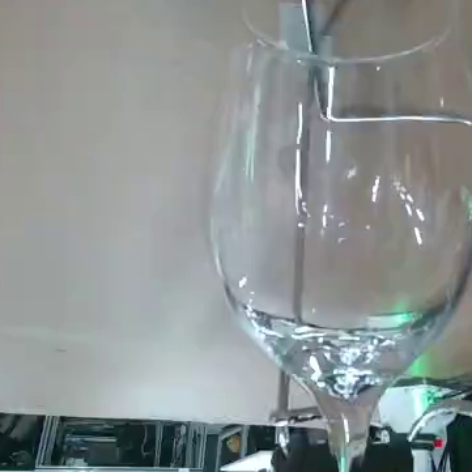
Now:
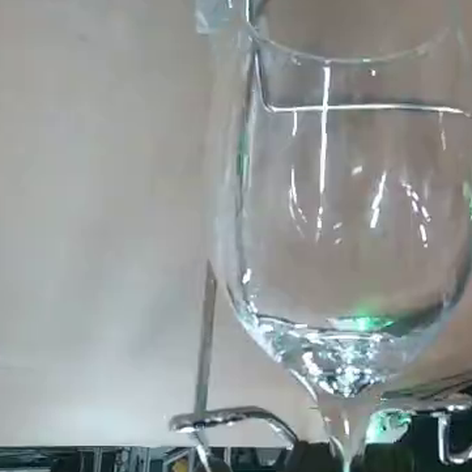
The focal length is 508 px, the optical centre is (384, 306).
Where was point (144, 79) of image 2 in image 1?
[224, 96]
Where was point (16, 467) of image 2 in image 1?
[87, 435]
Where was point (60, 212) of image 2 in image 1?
[144, 212]
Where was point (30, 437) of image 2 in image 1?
[104, 410]
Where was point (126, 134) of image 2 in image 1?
[205, 143]
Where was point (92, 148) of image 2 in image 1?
[175, 156]
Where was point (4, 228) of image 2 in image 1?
[96, 225]
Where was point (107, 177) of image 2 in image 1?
[187, 181]
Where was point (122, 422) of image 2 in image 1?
[185, 400]
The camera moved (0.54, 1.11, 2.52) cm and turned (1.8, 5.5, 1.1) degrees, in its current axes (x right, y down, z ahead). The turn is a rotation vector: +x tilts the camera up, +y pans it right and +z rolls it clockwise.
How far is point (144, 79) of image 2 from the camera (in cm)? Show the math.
Match in image 1: (224, 96)
Lens distortion: small
Without the rotation = (224, 96) rotated by (-1.8, -5.5, -1.1) degrees = (167, 111)
Shift in y = 111 - 79 = 32 px
Pixels from centre = 111 - 306 = -195 px
Depth = (focal length * move down - pixels from centre * move ahead) / shift = (508 * 1.11 - (-195) * 2.52) / 32 = (563.88 - (-491.4)) / 32 = 1055.28 / 32 = 33.0 cm
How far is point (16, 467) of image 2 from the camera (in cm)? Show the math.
Match in image 1: (87, 435)
Lens distortion: too large to triangulate
Depth by eye: about 398.9 cm
